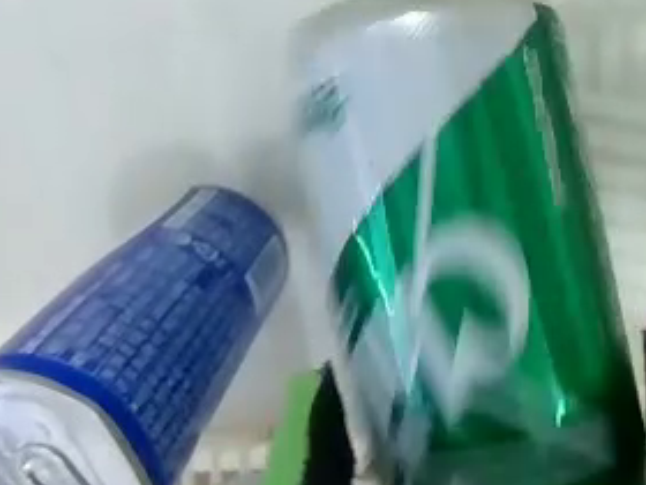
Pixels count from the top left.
Please tell me the depth of the spot at pixel (42, 442) as seen from the camera.
=> 169 millimeters
Calculate the distance from the spot at pixel (273, 255) to the spot at pixel (56, 123).
=> 88 millimeters
the spot at pixel (56, 123) or the spot at pixel (21, 414) nearer to camera
=> the spot at pixel (21, 414)
